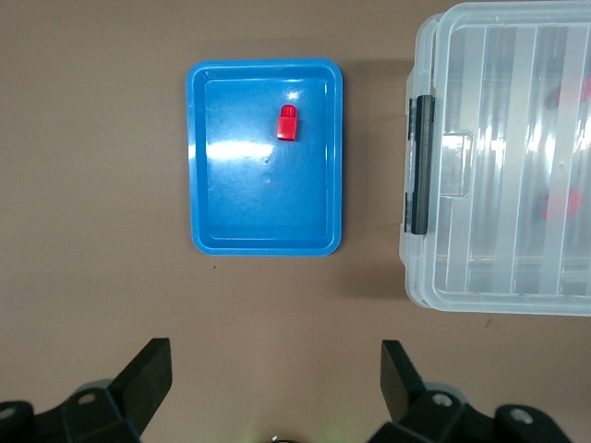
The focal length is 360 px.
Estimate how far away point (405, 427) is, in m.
0.086
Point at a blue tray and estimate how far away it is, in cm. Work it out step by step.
Pixel: (265, 193)
Edges: (264, 60), (264, 255)
Size in the image = 255 − 60 = 195 px
Physical size ≈ 32.8 cm
Distance from the camera = focal length × physical size ÷ size in the image = 360 × 32.8 ÷ 195 = 60.6 cm
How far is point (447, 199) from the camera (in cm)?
50.6
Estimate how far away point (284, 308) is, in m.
0.671
